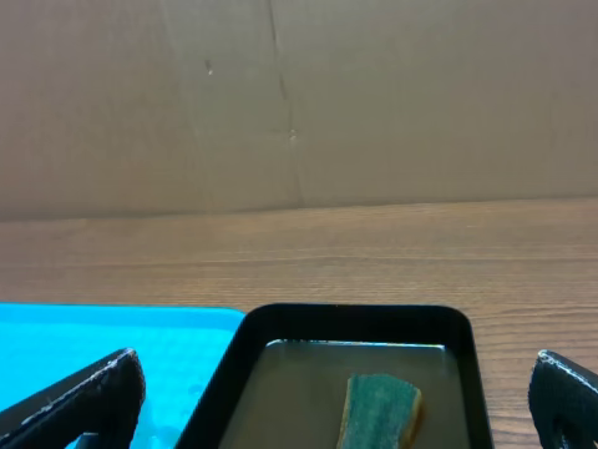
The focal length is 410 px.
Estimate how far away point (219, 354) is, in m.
0.367
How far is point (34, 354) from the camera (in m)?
0.392
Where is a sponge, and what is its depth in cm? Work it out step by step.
Position in the image: (380, 405)
Edges: (345, 408), (416, 419)
Size in pixels = sqrt((416 - 345)^2 + (419 - 408)^2) = 72 px
Actual size: about 4.7 cm
Distance = focal length * actual size / size in pixels = 410 * 4.7 / 72 = 26.8 cm
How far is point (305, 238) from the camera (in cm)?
56.4
